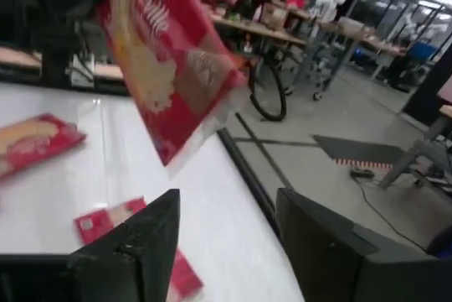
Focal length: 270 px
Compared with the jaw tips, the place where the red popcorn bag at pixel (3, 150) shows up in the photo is higher.
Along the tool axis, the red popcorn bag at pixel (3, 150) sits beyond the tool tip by 27.7 cm.
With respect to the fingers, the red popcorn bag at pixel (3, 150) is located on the left.
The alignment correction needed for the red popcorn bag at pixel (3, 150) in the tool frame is 30.3 cm left and 8.0 cm down.
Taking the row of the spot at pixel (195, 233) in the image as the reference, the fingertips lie above it.
